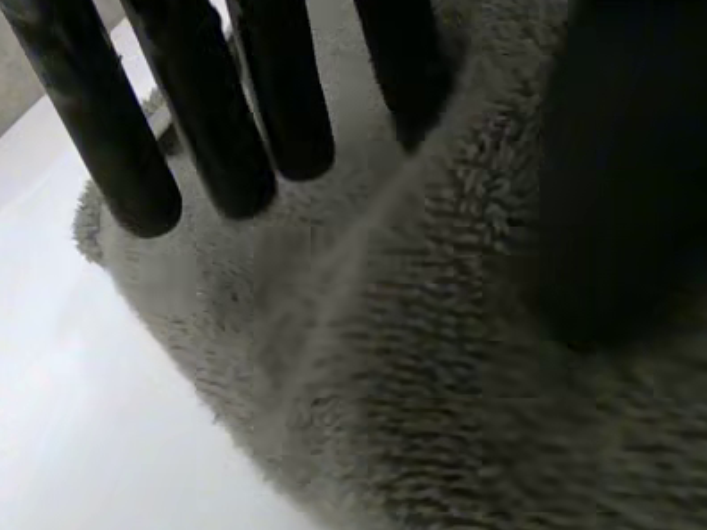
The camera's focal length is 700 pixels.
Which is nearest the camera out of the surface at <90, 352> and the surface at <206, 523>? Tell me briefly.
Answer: The surface at <206, 523> is in front.
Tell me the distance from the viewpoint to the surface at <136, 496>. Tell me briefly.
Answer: Estimated at 0.206m.
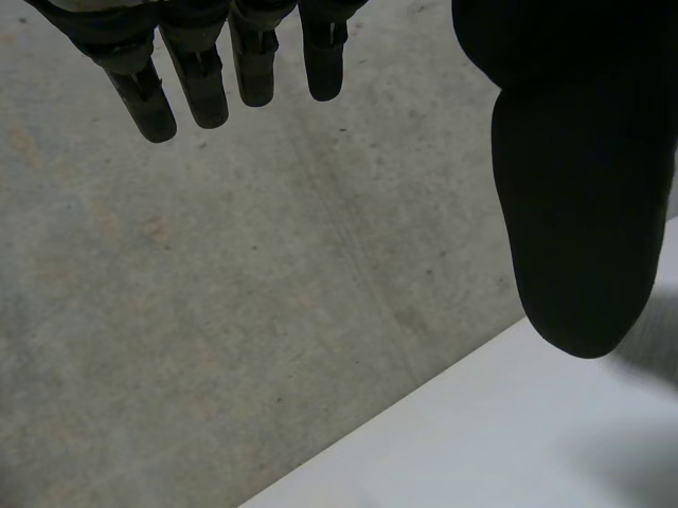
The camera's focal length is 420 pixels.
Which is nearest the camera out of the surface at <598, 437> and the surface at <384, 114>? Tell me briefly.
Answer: The surface at <598, 437> is in front.
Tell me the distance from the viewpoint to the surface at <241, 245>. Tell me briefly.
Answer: Estimated at 0.623m.
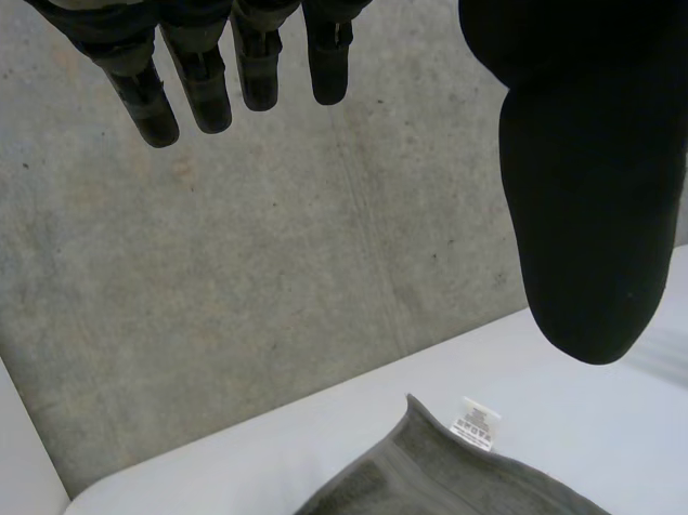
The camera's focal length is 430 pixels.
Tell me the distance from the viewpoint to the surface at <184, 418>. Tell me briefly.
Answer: Estimated at 0.669m.
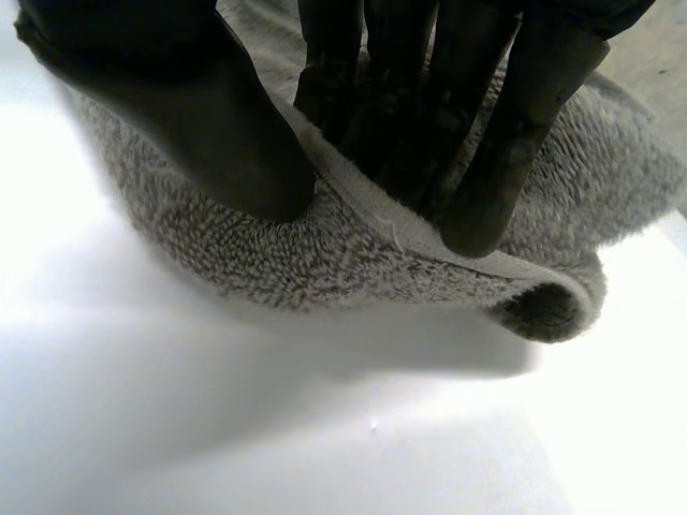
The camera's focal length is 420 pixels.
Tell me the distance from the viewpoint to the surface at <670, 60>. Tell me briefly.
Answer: Estimated at 0.599m.
